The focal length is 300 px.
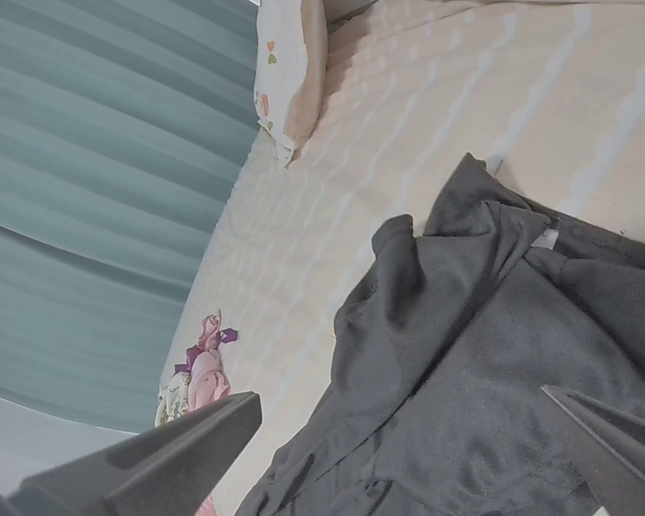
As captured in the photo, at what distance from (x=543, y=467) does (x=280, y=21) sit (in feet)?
2.168

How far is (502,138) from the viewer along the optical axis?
190 mm

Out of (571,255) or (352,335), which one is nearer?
(571,255)

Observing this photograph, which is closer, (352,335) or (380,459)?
(380,459)

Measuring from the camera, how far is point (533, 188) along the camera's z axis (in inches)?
6.21

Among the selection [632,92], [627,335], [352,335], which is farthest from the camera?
[352,335]

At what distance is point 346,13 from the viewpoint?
609mm

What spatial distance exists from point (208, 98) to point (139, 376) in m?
1.902

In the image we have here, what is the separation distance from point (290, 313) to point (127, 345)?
6.611 feet

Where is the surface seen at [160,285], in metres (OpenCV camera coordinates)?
(-0.970, 0.165, 1.760)

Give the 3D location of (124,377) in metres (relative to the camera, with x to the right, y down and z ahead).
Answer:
(-1.464, 0.854, 1.997)

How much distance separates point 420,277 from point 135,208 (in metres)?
1.711

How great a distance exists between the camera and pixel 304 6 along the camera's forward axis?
429mm

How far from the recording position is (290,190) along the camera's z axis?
21.17 inches

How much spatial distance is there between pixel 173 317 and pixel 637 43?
7.164ft

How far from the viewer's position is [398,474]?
155 millimetres

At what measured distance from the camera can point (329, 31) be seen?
686mm

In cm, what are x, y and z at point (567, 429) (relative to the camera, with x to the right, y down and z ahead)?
(6.4, 4.9, 5.9)

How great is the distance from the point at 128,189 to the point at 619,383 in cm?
181.0

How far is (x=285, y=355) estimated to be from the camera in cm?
38.1

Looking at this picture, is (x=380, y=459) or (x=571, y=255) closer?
(x=571, y=255)

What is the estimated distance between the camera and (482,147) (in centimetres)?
20.5

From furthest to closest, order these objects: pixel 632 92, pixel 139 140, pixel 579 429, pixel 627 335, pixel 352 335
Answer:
1. pixel 139 140
2. pixel 352 335
3. pixel 632 92
4. pixel 627 335
5. pixel 579 429
